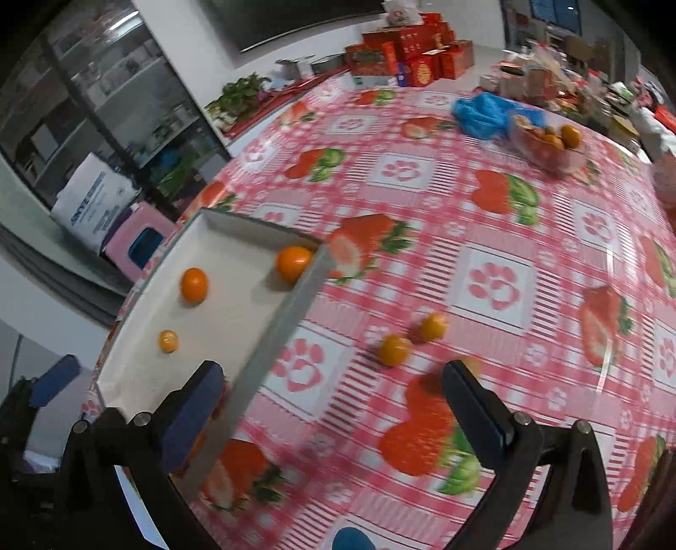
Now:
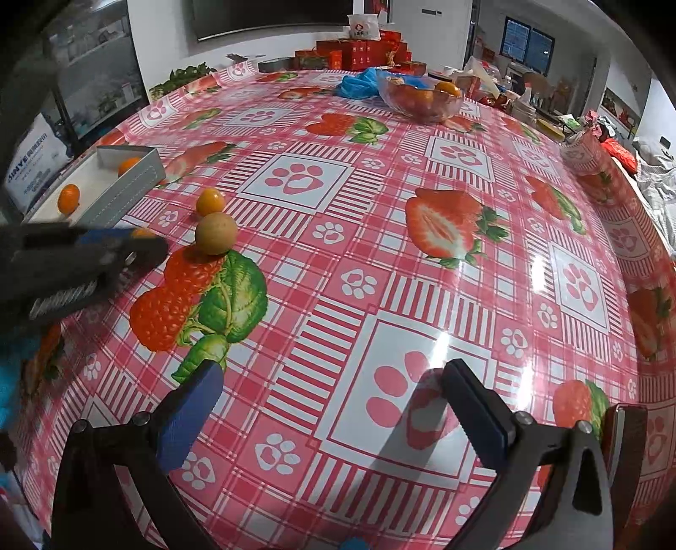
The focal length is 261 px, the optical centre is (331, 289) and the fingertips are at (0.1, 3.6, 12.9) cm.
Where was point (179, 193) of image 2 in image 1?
[375, 298]
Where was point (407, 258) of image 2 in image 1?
[582, 370]
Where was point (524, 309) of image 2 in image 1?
[634, 392]
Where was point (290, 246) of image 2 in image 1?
[513, 373]
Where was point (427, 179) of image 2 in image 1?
[585, 273]
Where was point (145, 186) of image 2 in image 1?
[321, 283]
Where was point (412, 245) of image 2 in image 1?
[584, 357]
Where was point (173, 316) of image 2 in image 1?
[429, 446]
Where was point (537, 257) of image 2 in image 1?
[647, 342]
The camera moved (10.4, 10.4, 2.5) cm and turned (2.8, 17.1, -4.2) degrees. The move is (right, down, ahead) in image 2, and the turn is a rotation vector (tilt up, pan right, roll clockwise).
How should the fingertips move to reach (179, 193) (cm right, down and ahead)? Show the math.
Match in image 1: (375, 298)
Lens distortion: too large to triangulate
Depth ≈ 19.1 cm
Right of the camera ≈ -13.4 cm
Down from the camera ≈ -8.5 cm
From the fingertips = (right, down, depth) - fingertips = (-13.4, -8.5, 19.1) - (0.1, 3.6, 12.9) = (-13.5, -12.1, 6.2) cm
Between the fingers? no
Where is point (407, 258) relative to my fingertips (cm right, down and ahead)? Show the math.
Match in image 1: (582, 370)
Lens distortion: too large to triangulate
Depth ≈ 14.9 cm
Right of the camera ≈ 4.5 cm
Down from the camera ≈ -1.8 cm
From the fingertips = (right, down, depth) - fingertips = (4.5, -1.8, 14.9) - (0.1, 3.6, 12.9) = (4.4, -5.4, 2.0) cm
Between the fingers? no
